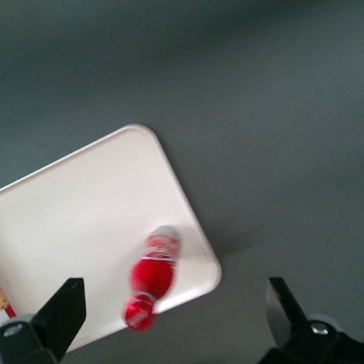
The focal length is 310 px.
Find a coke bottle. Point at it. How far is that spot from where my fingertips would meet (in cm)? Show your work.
Where the fingertips would meet: at (172, 282), depth ≈ 15.5 cm
Coke bottle: at (152, 273), depth ≈ 32.1 cm
Forward = object depth - fingertip depth = 32.1 - 15.5 = 16.6 cm
Right of the fingertips ≈ -3.2 cm
Down from the fingertips ≈ 4.7 cm
Total distance = √(forward² + right² + down²) = √(16.6² + (-3.2)² + 4.7²) = 17.5 cm
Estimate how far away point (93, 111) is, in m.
0.429
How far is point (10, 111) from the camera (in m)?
0.431
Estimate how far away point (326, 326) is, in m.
0.093
